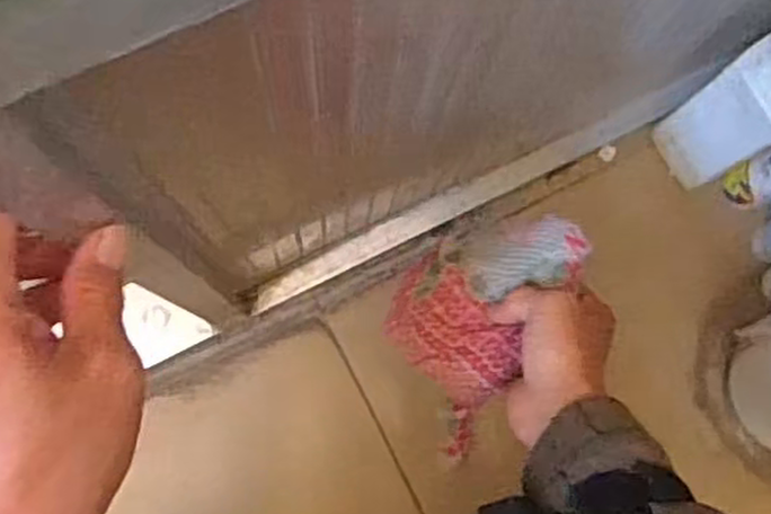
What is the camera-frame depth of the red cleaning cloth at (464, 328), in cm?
57.4
